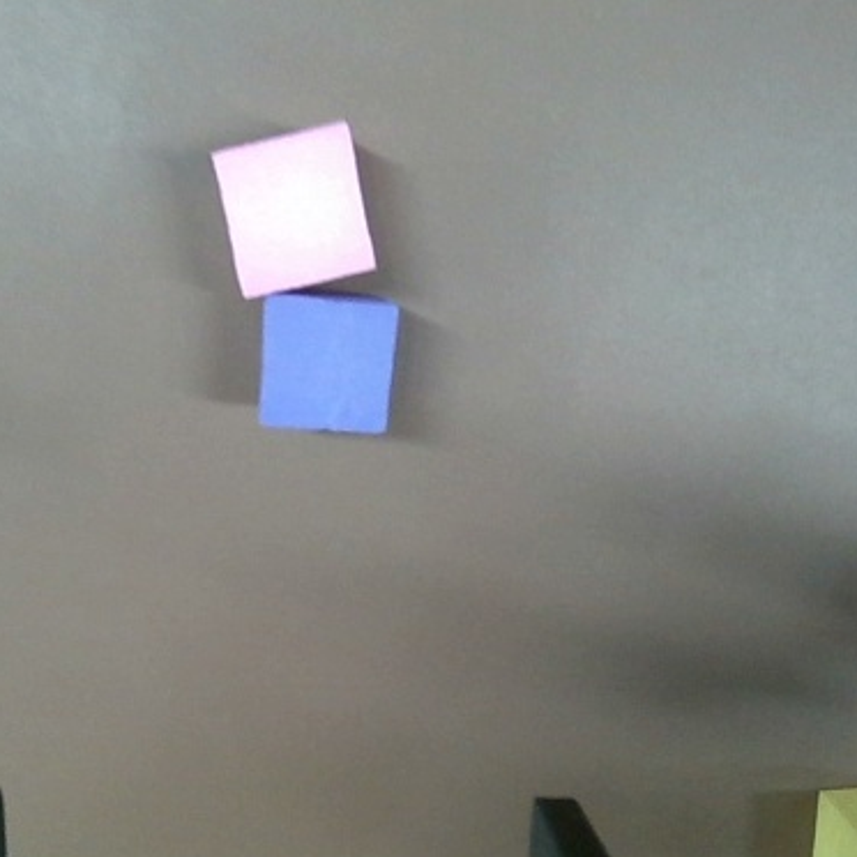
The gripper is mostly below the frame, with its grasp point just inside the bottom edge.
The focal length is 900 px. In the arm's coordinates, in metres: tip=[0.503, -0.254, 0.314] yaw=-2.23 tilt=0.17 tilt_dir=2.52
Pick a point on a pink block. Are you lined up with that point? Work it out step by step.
Pink block: at (289, 185)
Spot straight below the gripper: (300, 467)
Error right in the picture ≈ -0.001 m
Error up in the picture ≈ 0.138 m
Picture right, in the arm's axes = (cos(yaw), sin(yaw)) = (cos(-2.23), sin(-2.23)) = (-0.612, -0.790)
Picture up, in the arm's axes = (-sin(yaw), cos(yaw)) = (0.790, -0.612)
Move = error right × picture right + error up × picture up = -0.001 × (-0.612, -0.790) + 0.138 × (0.790, -0.612) = (0.110, -0.084) m
Target = tip + move = (0.503, -0.254) + (0.110, -0.084) = (0.613, -0.338) m
Length of the move = √(0.110² + (-0.084)²) = 0.138 m
Lined up (within 0.02 m)? 0.138 ≥ 0.02, so no
